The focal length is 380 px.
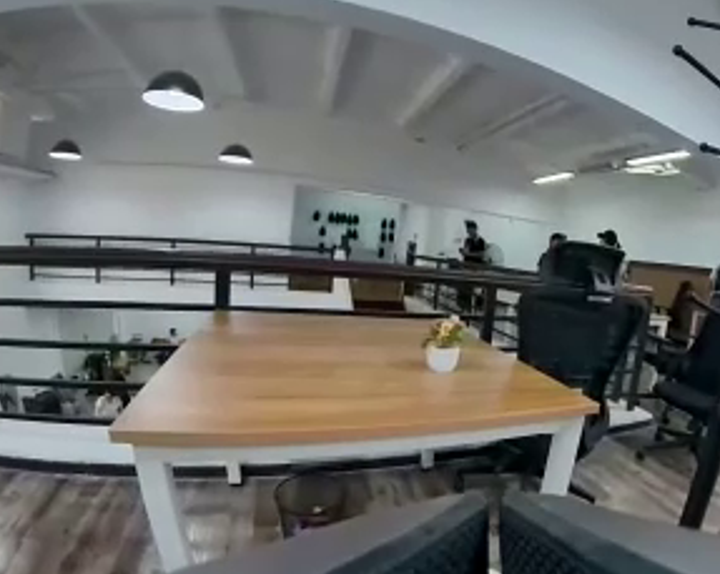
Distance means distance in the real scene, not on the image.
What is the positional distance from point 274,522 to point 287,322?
2.535 feet

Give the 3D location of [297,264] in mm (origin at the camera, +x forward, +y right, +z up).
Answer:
(1690, -270, 97)

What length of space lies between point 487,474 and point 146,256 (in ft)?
5.959

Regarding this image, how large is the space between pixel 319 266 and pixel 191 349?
0.776 m

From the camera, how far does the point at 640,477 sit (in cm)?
146.5

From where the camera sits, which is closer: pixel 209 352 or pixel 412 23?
pixel 209 352

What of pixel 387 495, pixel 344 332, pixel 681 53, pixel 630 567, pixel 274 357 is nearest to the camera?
pixel 630 567

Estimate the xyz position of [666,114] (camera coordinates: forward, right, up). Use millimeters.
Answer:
(1869, 1946, 1245)

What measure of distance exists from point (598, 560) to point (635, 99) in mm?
2709

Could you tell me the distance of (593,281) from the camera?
1069 mm

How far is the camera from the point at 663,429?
1.796 metres

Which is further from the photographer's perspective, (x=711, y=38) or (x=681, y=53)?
(x=711, y=38)

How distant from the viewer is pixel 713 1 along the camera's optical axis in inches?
67.99

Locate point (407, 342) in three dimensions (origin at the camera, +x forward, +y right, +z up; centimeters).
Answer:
(126.8, 15.6, -18.6)

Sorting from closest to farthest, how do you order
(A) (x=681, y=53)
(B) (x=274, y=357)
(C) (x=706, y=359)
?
(A) (x=681, y=53) → (B) (x=274, y=357) → (C) (x=706, y=359)

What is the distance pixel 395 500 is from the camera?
1.493 metres

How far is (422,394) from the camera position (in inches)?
32.26

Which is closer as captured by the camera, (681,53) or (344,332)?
(681,53)

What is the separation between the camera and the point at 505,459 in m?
1.552

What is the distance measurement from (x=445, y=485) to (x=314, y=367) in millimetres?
1064

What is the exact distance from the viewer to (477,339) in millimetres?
1349

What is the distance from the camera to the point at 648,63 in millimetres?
1814

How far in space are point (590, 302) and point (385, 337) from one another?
2.347 feet
